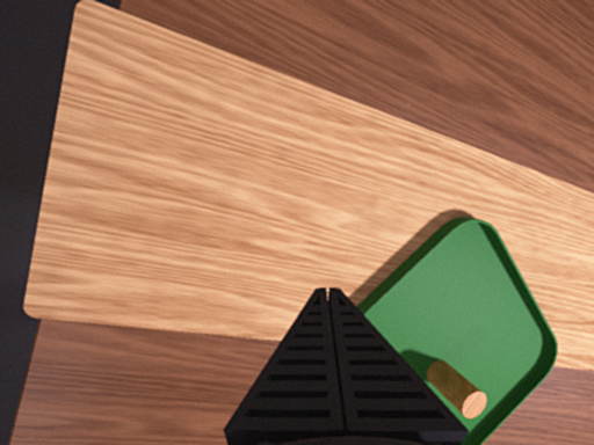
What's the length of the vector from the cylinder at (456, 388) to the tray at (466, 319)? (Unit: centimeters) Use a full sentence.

The distance of the cylinder at (456, 388) from the tray at (466, 319) is about 6.9cm.

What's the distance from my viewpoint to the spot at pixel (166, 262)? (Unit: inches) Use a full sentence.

From the viewpoint of this photo, the spot at pixel (166, 262) is 9.6in away.

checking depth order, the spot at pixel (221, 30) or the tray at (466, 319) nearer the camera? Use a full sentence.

Between the spot at pixel (221, 30) and the tray at (466, 319), the one that comes first in depth is the spot at pixel (221, 30).

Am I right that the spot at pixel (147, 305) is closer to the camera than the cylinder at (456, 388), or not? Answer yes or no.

Yes.

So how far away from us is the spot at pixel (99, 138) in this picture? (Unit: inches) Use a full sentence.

The spot at pixel (99, 138) appears at a camera distance of 8.4in.

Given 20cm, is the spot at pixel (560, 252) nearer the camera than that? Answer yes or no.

No.

